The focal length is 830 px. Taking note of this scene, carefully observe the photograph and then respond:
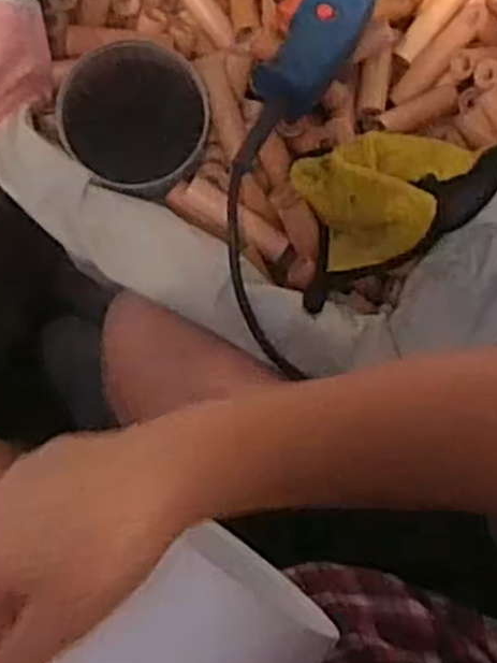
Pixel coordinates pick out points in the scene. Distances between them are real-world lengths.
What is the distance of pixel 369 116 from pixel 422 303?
0.498ft

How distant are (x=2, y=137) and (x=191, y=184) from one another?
12.9 centimetres

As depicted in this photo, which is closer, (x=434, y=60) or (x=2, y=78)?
(x=2, y=78)

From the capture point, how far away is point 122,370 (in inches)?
22.13

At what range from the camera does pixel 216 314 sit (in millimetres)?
537

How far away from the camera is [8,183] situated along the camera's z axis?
533mm

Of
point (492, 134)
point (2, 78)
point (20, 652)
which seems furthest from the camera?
point (492, 134)

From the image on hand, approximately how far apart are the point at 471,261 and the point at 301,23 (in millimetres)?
204

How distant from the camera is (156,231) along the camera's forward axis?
1.746 feet

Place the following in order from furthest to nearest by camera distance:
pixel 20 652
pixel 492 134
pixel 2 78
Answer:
pixel 492 134 > pixel 2 78 > pixel 20 652

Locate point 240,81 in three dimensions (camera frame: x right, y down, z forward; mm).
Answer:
(-5, -183, 595)

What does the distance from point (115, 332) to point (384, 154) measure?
0.717ft

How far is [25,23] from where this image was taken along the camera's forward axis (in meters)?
0.529

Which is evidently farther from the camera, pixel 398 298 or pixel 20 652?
pixel 398 298

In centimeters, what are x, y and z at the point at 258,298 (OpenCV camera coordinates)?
(0.6, -2.2, 53.4)

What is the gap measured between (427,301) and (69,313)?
1.516ft

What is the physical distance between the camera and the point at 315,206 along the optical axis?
55.6 centimetres

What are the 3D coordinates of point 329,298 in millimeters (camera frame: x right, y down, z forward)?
(53, -22, 551)

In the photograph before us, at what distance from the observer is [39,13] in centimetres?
54.2

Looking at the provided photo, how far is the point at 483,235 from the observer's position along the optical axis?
565 mm

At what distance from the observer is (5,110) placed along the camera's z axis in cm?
53.2

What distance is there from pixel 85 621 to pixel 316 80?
392 mm
